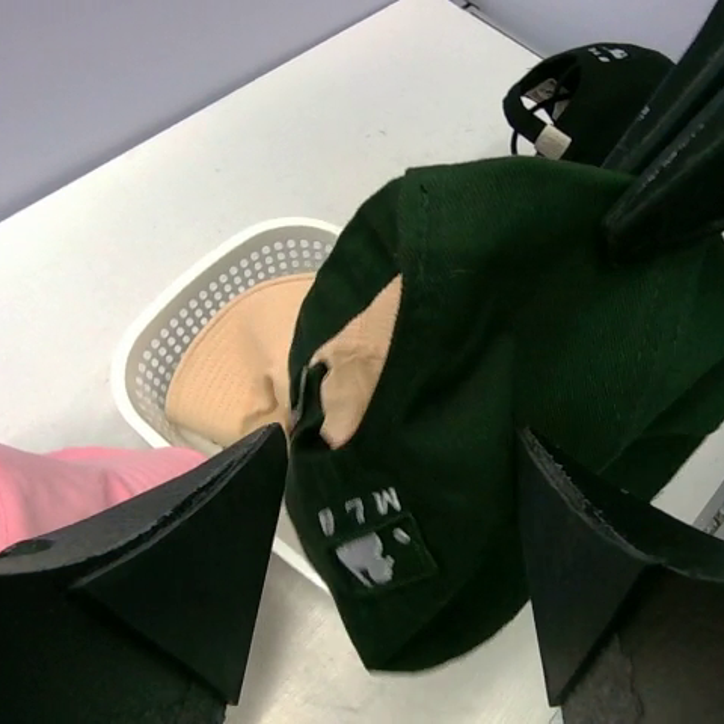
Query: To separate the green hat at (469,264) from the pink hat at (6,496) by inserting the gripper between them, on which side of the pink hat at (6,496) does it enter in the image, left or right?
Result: right
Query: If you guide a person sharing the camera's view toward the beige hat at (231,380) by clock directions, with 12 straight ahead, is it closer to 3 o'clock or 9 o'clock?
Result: 9 o'clock
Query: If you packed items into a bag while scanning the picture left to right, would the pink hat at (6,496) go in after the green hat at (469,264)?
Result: no
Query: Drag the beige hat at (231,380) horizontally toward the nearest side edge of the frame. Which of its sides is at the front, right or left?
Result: left
